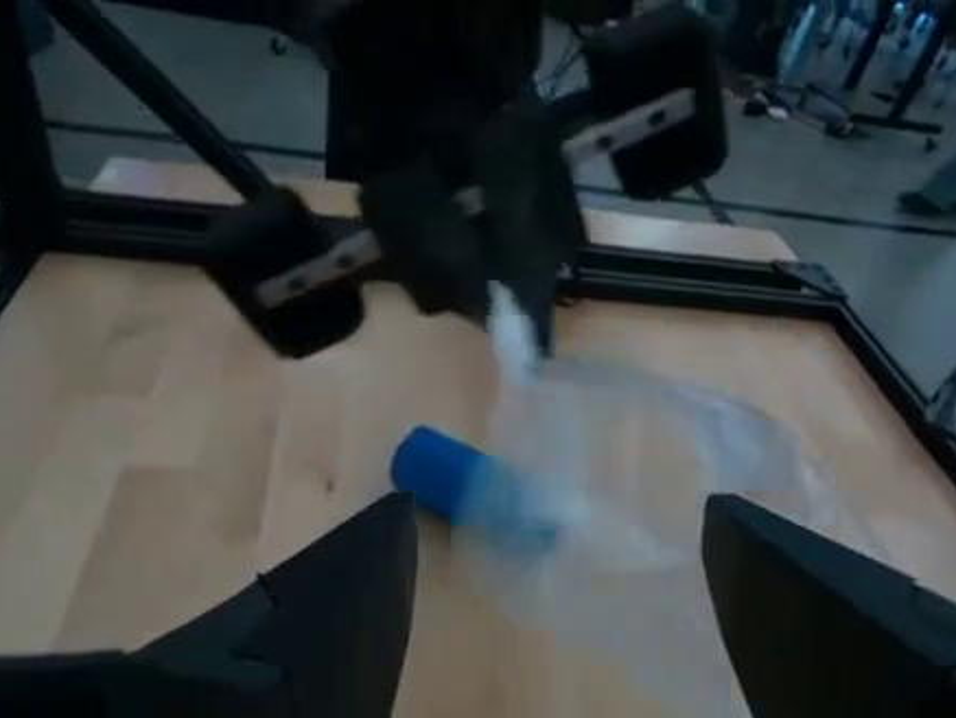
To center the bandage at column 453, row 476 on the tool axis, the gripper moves 1.3 in to the left and 5.4 in down.
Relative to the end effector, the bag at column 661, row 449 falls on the right.
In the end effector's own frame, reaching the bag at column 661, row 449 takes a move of 4.5 in to the right, 6.4 in down and 14.9 in forward.
